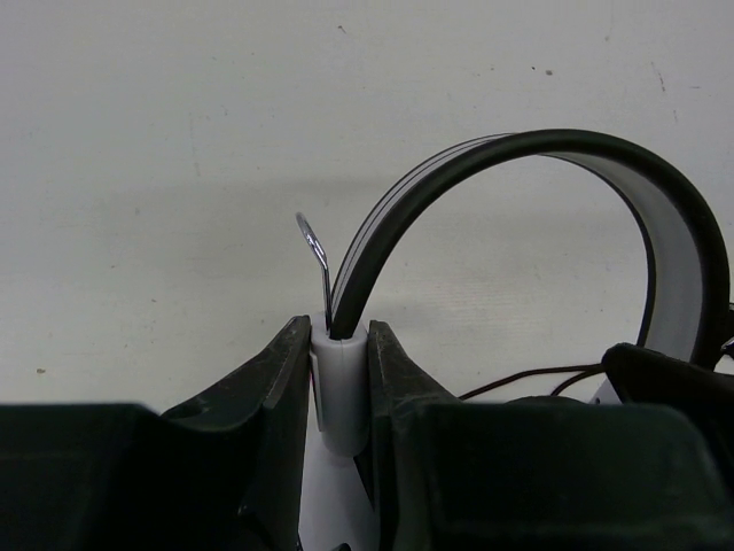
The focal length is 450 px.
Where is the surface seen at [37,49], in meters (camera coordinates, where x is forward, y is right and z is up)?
(0.423, -0.305, 0.218)

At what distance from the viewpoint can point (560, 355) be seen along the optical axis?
0.384 metres

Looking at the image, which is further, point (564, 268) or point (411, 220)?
point (564, 268)

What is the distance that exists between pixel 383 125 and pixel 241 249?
173 millimetres

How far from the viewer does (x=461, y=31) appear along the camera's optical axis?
439 mm

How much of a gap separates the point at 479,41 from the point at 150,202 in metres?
0.348

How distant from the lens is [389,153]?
1.357 ft

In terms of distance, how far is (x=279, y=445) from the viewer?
0.092 metres

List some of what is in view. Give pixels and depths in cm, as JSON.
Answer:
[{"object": "white slider", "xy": [341, 390], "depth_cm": 13.2}, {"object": "headband", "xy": [551, 147], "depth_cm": 13.4}]

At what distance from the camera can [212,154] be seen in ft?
1.341

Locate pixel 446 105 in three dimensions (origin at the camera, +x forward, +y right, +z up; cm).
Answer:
(42.4, 8.3, 16.5)

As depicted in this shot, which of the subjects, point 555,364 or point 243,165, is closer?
point 555,364

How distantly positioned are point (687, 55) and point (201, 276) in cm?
51.3

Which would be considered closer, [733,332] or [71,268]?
[733,332]

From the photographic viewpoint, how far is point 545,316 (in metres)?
0.389

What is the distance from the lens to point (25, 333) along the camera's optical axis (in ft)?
1.229

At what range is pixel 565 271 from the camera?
1.303ft

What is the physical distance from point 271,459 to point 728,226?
48.9 centimetres
